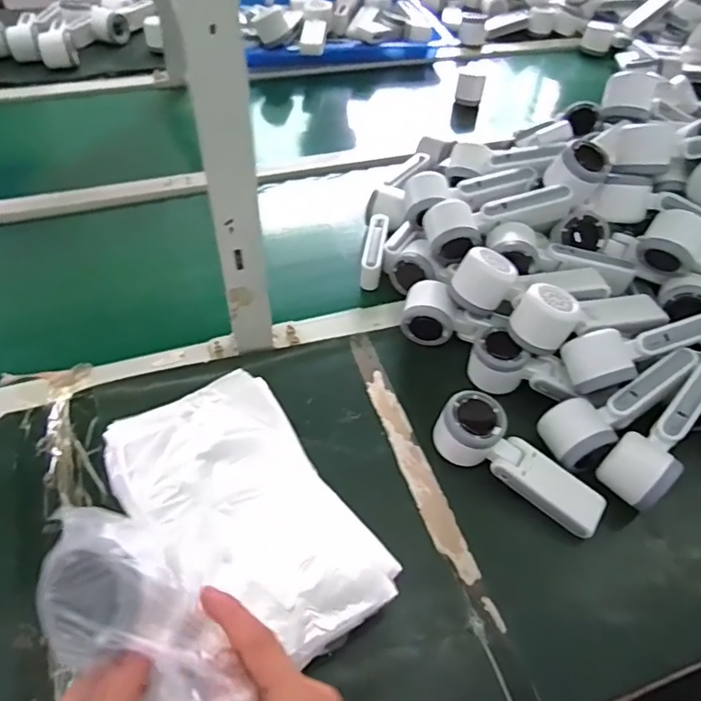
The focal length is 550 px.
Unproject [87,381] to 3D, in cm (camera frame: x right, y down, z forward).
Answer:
(-27.6, 3.2, 57.4)

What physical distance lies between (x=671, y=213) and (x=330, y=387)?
1.369ft

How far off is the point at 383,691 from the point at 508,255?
44.3 cm

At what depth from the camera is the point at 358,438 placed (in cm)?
54.4

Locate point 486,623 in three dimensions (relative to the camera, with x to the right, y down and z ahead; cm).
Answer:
(11.1, 22.2, 44.6)

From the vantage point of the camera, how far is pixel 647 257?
0.61 meters

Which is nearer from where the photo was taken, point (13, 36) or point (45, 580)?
point (45, 580)

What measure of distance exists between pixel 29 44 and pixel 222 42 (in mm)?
916

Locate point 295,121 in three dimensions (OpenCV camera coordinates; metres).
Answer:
(-0.114, -0.475, 1.133)

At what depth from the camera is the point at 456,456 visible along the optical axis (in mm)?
531

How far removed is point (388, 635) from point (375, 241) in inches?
17.53

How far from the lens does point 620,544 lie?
50.3 centimetres

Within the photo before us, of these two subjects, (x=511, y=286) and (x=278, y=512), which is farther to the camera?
(x=511, y=286)

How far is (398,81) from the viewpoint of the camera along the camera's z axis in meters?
1.15

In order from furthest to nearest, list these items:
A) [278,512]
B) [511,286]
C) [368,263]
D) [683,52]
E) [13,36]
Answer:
[683,52] → [13,36] → [368,263] → [511,286] → [278,512]

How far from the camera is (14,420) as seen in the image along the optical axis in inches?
21.46

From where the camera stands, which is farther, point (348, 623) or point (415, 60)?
point (415, 60)

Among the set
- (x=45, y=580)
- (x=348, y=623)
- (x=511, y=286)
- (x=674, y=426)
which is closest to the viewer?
(x=45, y=580)

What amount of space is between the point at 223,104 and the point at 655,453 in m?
0.47

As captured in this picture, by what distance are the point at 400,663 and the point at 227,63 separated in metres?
0.46

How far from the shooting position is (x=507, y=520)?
1.711 feet

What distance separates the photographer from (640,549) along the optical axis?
0.50m

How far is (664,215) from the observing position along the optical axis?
60.3 centimetres
